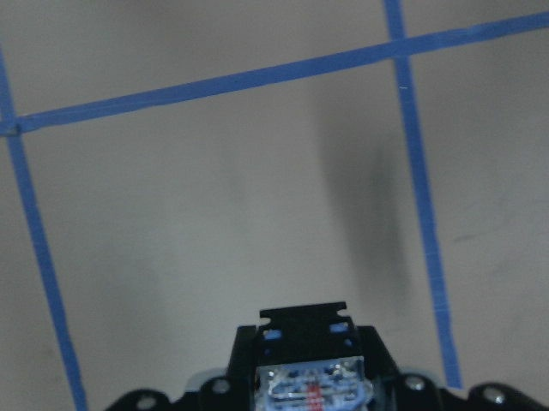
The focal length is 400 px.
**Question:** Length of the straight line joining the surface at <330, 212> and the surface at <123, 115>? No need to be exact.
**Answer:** Approx. 0.14 m.

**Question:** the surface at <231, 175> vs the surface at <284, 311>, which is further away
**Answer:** The surface at <231, 175>.

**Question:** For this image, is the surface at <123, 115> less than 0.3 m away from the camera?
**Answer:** Yes.

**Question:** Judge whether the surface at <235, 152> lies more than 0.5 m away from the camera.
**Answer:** No.

